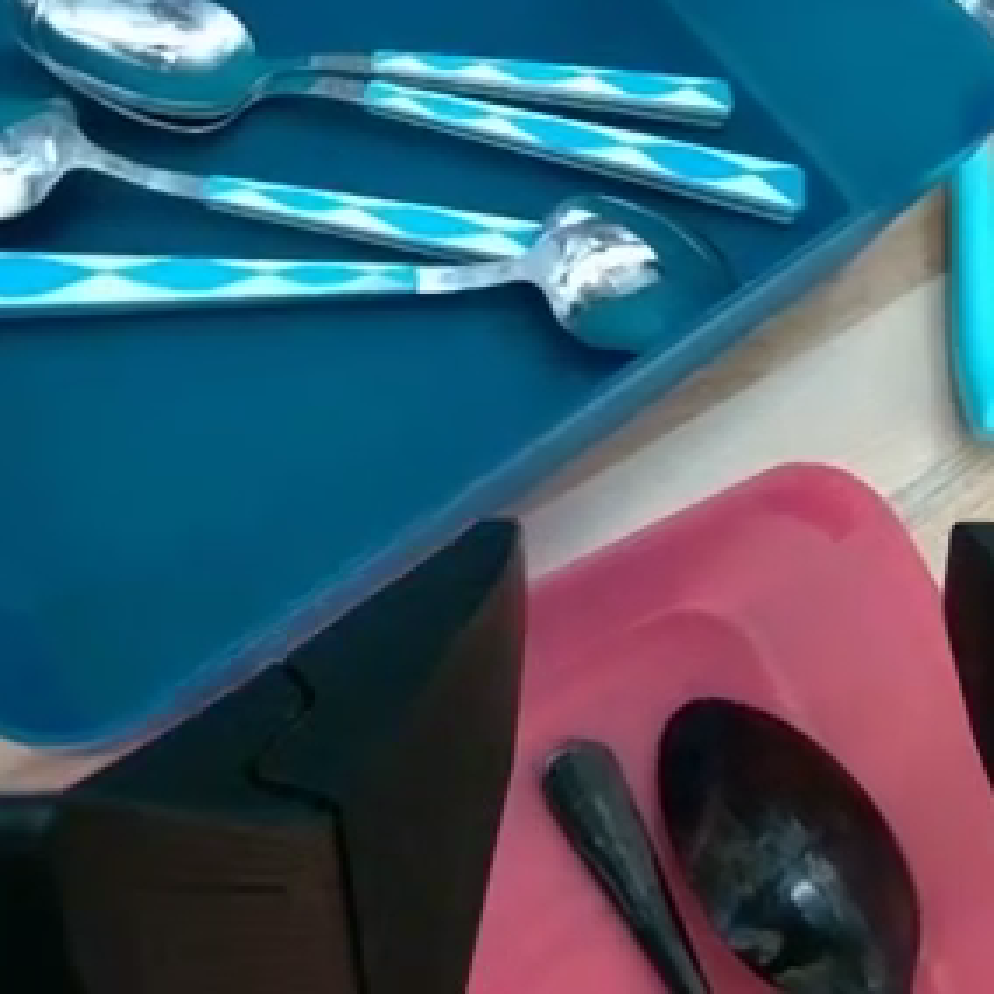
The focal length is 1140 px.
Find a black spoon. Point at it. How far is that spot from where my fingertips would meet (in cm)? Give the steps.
Where the fingertips would meet: at (739, 574), depth ≈ 11.0 cm
Black spoon: at (782, 838), depth ≈ 23.9 cm
Forward = object depth − fingertip depth = 23.9 − 11.0 = 12.9 cm
Right of the fingertips ≈ 2.1 cm
Down from the fingertips ≈ 7.9 cm
Straight-line distance = √(forward² + right² + down²) = √(12.9² + 2.1² + 7.9²) = 15.3 cm
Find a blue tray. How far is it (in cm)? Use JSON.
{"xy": [127, 488], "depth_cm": 24.8}
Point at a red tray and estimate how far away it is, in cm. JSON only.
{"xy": [768, 607], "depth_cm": 27.1}
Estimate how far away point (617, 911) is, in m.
0.235
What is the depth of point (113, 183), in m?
0.273
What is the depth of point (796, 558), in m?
0.278
